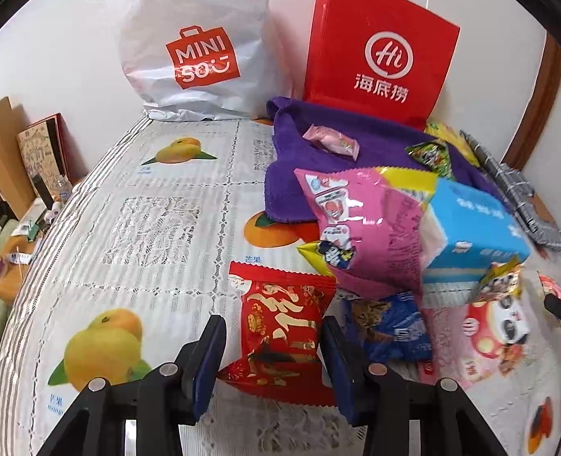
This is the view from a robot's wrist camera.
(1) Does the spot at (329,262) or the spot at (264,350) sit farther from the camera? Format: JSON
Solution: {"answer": "spot at (329,262)"}
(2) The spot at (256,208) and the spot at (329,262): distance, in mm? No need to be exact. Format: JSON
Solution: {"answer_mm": 84}
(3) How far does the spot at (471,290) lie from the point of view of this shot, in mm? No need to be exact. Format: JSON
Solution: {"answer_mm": 184}
